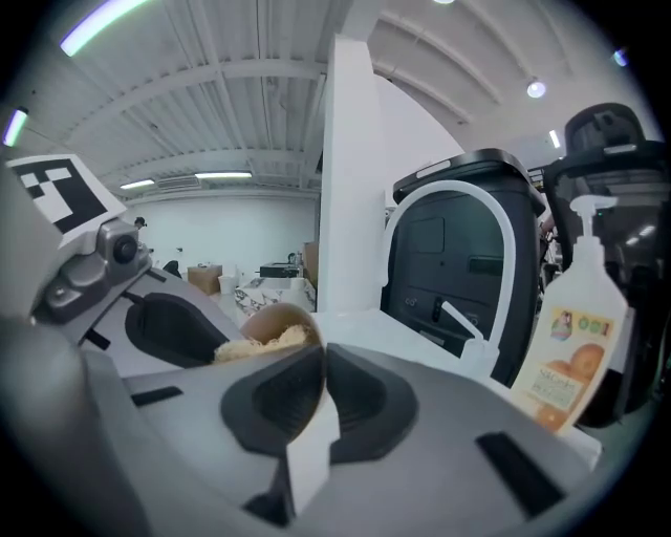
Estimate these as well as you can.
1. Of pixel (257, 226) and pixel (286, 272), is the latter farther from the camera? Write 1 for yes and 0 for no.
0
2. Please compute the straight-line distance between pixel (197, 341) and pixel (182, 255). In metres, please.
4.75 meters
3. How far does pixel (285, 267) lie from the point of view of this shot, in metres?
1.66 meters
